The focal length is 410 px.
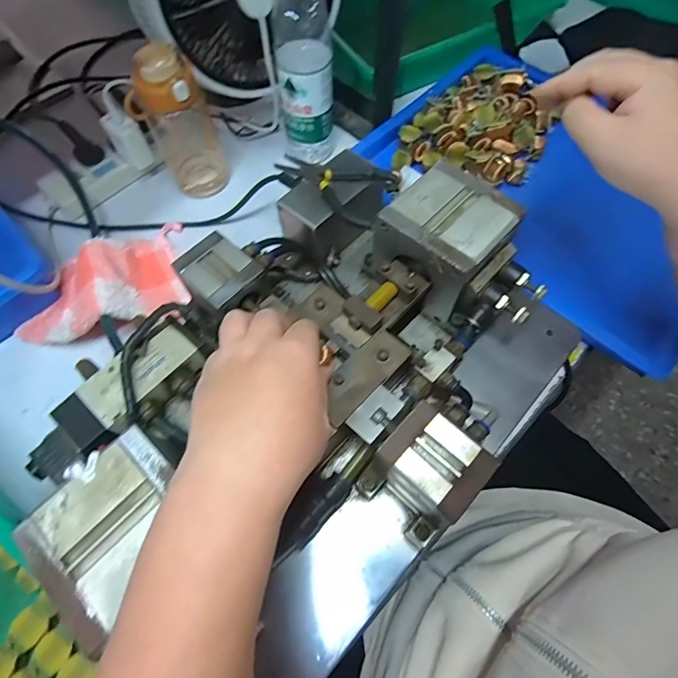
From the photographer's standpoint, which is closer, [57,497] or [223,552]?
[223,552]

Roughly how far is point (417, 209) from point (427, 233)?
0.027 metres

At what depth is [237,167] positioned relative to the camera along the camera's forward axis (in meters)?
0.603

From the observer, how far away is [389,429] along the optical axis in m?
0.304

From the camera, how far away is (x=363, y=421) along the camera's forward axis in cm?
30.5

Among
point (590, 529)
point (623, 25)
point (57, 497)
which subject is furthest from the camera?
point (623, 25)

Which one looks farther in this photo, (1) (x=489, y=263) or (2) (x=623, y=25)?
(2) (x=623, y=25)

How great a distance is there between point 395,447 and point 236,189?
483 mm

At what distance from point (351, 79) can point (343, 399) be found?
51.0 centimetres

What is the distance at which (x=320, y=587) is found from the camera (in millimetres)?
529

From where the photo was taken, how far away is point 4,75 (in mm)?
679

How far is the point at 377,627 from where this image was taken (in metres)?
0.387

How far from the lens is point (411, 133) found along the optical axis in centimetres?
55.4

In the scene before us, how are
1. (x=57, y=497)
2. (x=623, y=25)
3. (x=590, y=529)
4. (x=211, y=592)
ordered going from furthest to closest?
(x=623, y=25), (x=590, y=529), (x=57, y=497), (x=211, y=592)

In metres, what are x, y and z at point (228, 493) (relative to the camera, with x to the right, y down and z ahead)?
(-0.050, 0.069, 0.183)

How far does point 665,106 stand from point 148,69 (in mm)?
450

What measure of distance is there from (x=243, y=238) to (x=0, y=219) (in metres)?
0.272

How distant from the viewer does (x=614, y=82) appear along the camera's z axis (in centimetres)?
28.5

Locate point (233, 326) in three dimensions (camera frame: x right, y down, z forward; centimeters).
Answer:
(-6.9, -0.8, 26.7)

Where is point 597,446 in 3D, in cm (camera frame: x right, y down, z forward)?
(66.2, 27.5, 105.4)

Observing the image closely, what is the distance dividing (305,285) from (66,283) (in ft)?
0.939

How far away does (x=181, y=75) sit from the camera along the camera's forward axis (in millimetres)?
430

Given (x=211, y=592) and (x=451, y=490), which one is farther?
(x=451, y=490)
